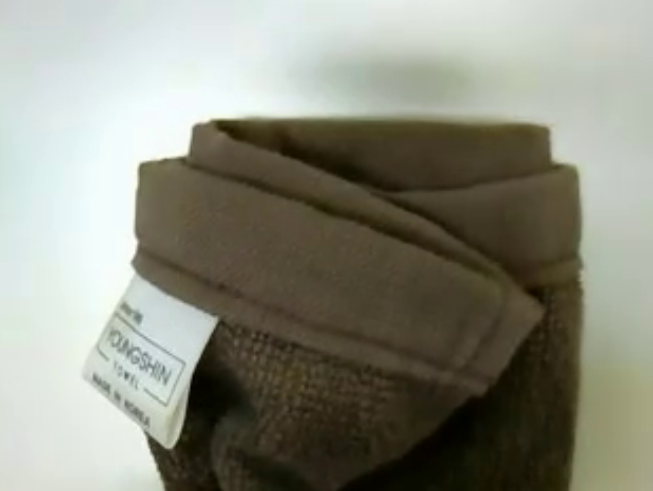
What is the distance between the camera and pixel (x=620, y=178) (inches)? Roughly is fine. Its depth is about 6 in.
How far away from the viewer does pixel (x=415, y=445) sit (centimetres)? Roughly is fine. Around 13 cm.
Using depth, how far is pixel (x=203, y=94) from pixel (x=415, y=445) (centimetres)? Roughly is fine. roughly 8 cm
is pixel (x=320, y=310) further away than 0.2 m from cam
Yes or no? No
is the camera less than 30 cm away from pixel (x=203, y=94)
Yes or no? Yes
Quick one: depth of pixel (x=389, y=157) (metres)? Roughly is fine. I'd estimate 0.12 m.
